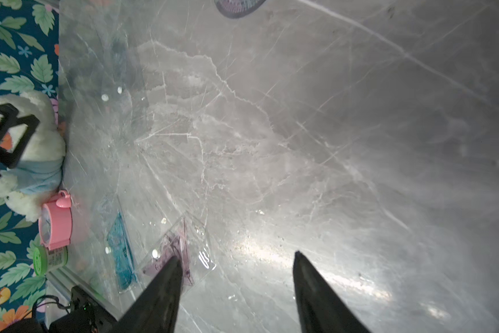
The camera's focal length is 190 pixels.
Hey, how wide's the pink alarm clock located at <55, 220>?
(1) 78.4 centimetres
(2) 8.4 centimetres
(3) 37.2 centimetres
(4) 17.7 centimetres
2
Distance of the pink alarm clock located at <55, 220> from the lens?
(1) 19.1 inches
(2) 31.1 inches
1
